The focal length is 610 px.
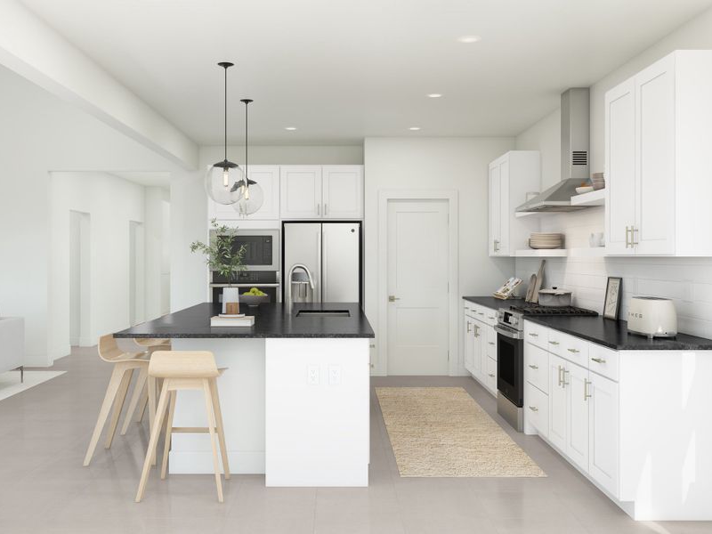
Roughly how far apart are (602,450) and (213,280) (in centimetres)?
478

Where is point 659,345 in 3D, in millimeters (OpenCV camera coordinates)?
(1577, 409, 3224)

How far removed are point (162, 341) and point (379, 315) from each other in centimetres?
283

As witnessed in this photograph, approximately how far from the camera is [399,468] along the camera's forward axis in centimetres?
395

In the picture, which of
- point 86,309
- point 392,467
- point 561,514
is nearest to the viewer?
point 561,514

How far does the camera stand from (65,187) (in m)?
8.05

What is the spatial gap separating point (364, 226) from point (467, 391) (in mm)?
2162

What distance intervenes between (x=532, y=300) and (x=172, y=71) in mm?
3823

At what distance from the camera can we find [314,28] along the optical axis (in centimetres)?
376

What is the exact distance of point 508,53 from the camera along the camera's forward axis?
4264mm

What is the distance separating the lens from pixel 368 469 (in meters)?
3.94

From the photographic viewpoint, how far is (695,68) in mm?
3256

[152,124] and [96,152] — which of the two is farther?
[96,152]

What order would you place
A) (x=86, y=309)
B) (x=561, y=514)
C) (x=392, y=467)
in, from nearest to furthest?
(x=561, y=514), (x=392, y=467), (x=86, y=309)

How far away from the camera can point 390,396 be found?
19.6ft

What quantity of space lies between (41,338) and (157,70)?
446 centimetres

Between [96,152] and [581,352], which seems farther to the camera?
[96,152]

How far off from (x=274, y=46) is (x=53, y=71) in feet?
4.60

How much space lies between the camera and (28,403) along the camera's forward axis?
18.3 ft

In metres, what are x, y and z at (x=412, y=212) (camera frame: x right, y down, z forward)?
(0.66, -0.64, 7.14)

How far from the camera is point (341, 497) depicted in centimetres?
347

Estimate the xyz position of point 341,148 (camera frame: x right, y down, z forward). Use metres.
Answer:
(-0.19, -1.49, 7.67)

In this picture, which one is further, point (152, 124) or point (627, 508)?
point (152, 124)
